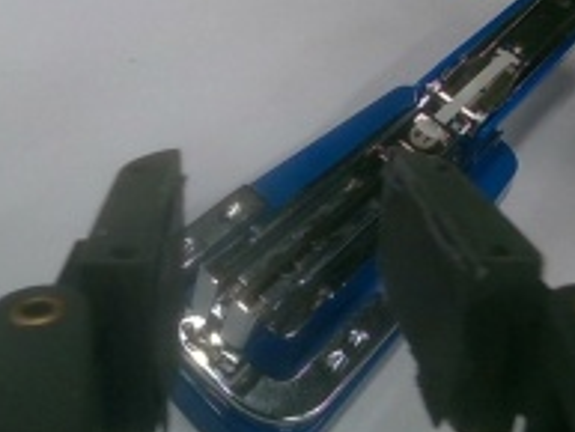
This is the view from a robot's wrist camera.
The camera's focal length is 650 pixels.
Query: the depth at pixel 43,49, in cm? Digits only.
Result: 20.9
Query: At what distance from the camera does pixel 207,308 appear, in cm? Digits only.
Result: 13.9
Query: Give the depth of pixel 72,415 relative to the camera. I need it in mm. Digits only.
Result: 56
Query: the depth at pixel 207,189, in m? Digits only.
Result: 0.192
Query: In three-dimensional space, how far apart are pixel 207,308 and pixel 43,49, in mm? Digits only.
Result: 122
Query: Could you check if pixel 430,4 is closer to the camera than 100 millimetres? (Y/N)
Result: N.
